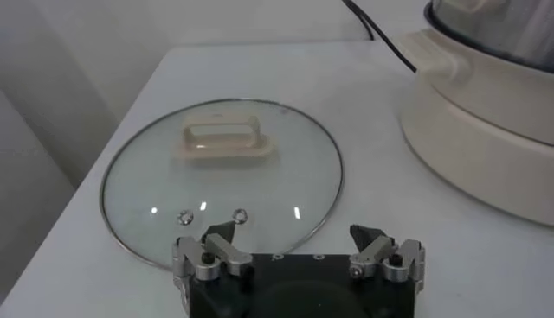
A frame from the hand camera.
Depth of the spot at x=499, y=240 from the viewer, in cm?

About 26.0 cm.

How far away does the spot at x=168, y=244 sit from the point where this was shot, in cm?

25.9 cm, roughly.

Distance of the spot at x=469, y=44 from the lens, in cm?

Roughly 23.2 cm from the viewpoint.

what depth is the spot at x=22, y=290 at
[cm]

Maybe 23.7 cm.

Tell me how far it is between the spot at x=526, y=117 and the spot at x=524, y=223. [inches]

Estimated: 4.5 in.

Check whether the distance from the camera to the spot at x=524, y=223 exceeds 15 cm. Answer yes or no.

yes

